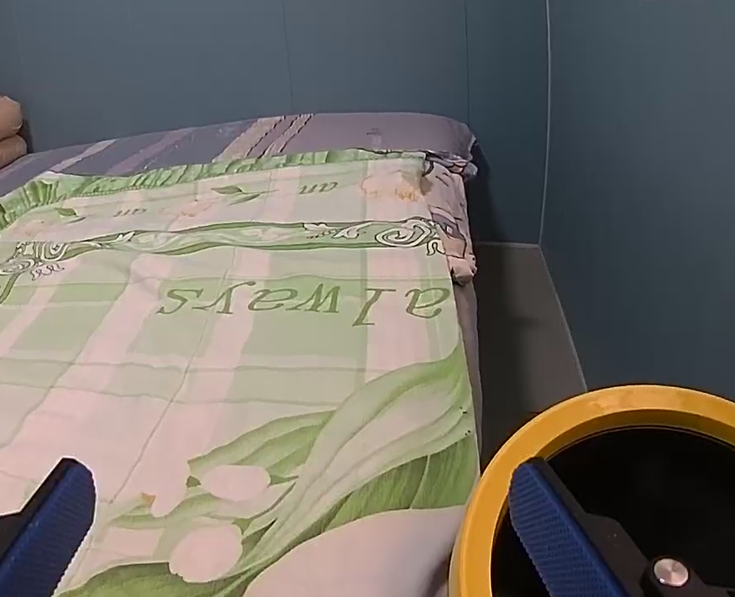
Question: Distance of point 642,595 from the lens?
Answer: about 66 millimeters

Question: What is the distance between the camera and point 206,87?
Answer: about 1692 millimeters

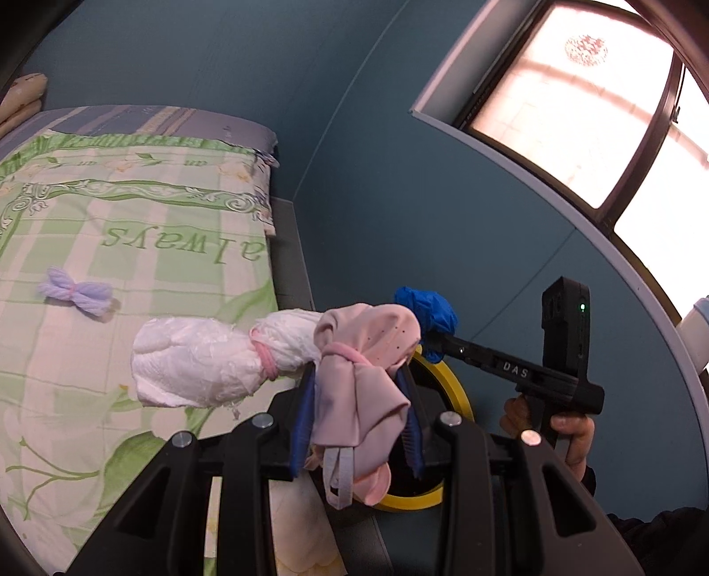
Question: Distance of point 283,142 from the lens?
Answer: about 1411 millimeters

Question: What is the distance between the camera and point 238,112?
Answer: about 1174 millimeters

